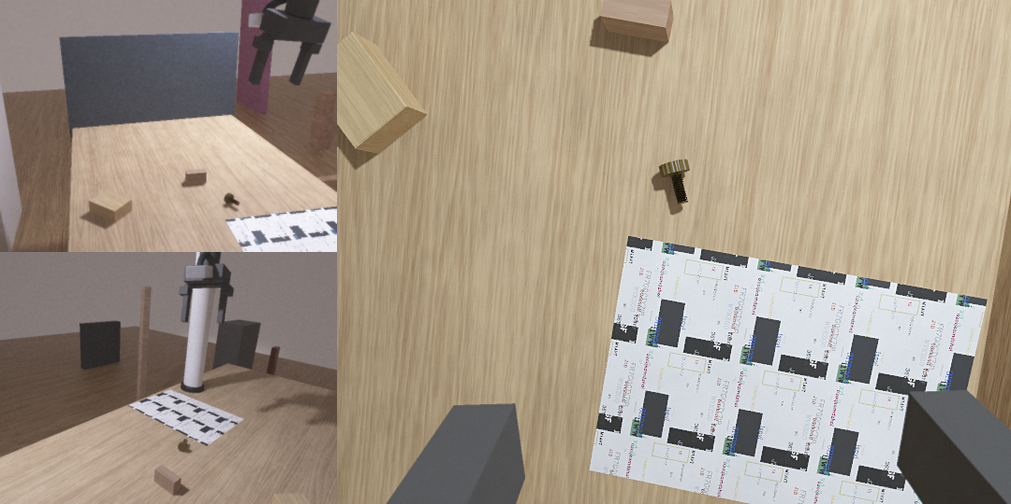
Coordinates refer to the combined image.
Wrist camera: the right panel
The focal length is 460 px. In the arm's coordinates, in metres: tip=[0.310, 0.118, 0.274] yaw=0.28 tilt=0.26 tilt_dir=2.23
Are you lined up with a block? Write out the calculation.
Block: pixel (639, 18)
Where the gripper would land: (708, 274)
Offset right in the image ≈ -0.050 m
Offset up in the image ≈ 0.200 m
Image right, in the arm's axes = (cos(yaw), sin(yaw)) = (cos(0.28), sin(0.28)) = (0.961, 0.276)
Image up, in the arm's axes = (-sin(yaw), cos(yaw)) = (-0.276, 0.961)
Move = offset right · image right + offset up · image up = -0.050 · (0.961, 0.276) + 0.200 · (-0.276, 0.961) = (-0.103, 0.178) m
Target = tip + move = (0.310, 0.118) + (-0.103, 0.178) = (0.207, 0.296) m
Length of the move = √((-0.103)² + 0.178²) = 0.206 m
Lined up (within 0.02 m)? 0.206 ≥ 0.02, so no
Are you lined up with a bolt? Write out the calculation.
Bolt: pixel (676, 176)
Where the gripper would land: (708, 274)
Offset right in the image ≈ -0.025 m
Offset up in the image ≈ 0.081 m
Image right, in the arm's axes = (cos(yaw), sin(yaw)) = (cos(0.28), sin(0.28)) = (0.961, 0.276)
Image up, in the arm's axes = (-sin(yaw), cos(yaw)) = (-0.276, 0.961)
Move = offset right · image right + offset up · image up = -0.025 · (0.961, 0.276) + 0.081 · (-0.276, 0.961) = (-0.046, 0.071) m
Target = tip + move = (0.310, 0.118) + (-0.046, 0.071) = (0.264, 0.189) m
Length of the move = √((-0.046)² + 0.071²) = 0.085 m
Lined up (within 0.02 m)? 0.085 ≥ 0.02, so no
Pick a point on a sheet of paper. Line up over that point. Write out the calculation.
Sheet of paper: pixel (771, 376)
Where the gripper would land: (708, 274)
Offset right in the image ≈ 0.052 m
Offset up in the image ≈ -0.088 m
Image right, in the arm's axes = (cos(yaw), sin(yaw)) = (cos(0.28), sin(0.28)) = (0.961, 0.276)
Image up, in the arm's axes = (-sin(yaw), cos(yaw)) = (-0.276, 0.961)
Move = offset right · image right + offset up · image up = 0.052 · (0.961, 0.276) + (-0.088) · (-0.276, 0.961) = (0.074, -0.070) m
Target = tip + move = (0.310, 0.118) + (0.074, -0.070) = (0.384, 0.048) m
Length of the move = √(0.074² + (-0.070)²) = 0.102 m
Lined up already (within 0.02 m)? 0.102 ≥ 0.02, so no
